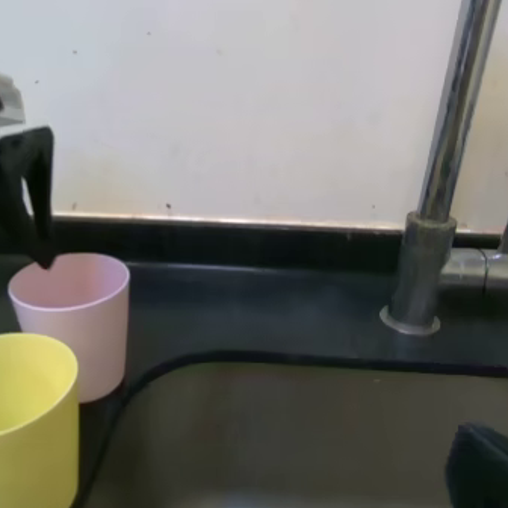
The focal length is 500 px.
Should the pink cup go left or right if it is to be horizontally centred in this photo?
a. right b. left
a
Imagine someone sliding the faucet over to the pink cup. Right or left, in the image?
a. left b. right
a
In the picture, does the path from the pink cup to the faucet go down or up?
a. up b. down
a
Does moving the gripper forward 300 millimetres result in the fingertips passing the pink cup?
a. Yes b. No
a
